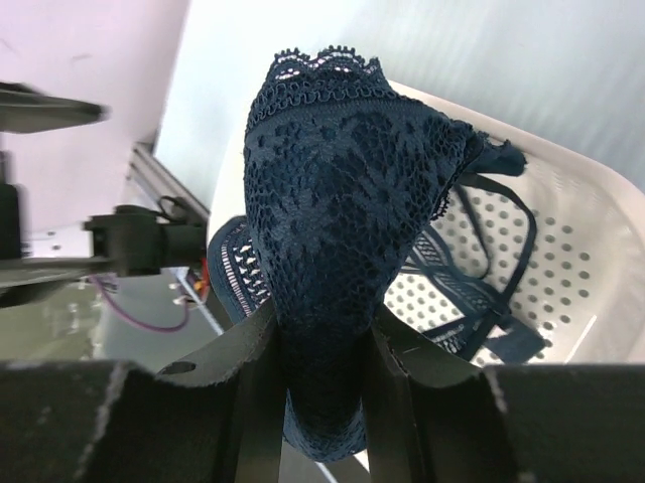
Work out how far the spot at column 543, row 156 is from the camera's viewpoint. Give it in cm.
21.4 centimetres
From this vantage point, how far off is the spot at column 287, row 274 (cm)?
10.7 centimetres
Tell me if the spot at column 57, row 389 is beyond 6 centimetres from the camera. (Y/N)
N
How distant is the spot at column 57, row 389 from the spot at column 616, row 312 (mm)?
299 millimetres
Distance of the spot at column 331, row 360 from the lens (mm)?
109 millimetres
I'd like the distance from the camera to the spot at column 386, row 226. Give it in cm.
10.6 centimetres
